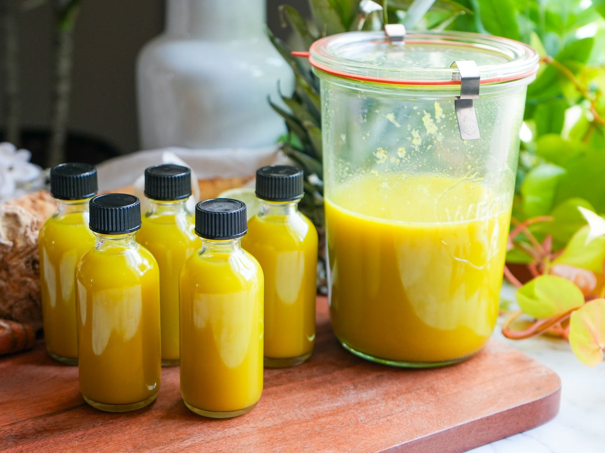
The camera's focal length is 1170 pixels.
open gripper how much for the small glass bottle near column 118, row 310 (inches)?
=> 1.5
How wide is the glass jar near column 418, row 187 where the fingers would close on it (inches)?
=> 3.6
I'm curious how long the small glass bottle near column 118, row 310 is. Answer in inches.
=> 3.9
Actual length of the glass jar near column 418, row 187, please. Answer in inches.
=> 6.3
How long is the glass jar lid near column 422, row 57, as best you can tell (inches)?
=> 4.4
